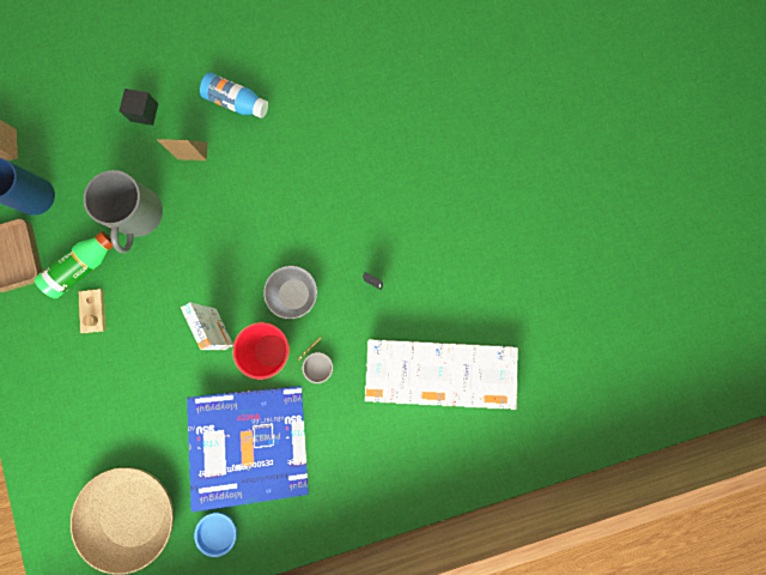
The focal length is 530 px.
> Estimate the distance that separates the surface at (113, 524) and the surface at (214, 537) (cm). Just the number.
16.6
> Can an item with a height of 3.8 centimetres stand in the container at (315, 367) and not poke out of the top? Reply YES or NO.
NO
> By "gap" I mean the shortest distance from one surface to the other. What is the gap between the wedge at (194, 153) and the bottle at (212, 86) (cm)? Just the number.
6.8
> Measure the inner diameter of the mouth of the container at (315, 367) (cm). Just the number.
4.6
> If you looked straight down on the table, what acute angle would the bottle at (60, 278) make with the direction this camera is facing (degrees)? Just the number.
50
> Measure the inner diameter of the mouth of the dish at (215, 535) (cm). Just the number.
5.9
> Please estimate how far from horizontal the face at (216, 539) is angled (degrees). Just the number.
0
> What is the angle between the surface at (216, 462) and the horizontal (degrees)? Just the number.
14
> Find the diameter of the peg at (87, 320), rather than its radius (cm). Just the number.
1.9
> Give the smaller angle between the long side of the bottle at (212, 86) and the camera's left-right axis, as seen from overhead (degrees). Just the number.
24
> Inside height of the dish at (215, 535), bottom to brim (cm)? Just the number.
1.3
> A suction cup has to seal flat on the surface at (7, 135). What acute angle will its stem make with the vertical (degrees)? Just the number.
90
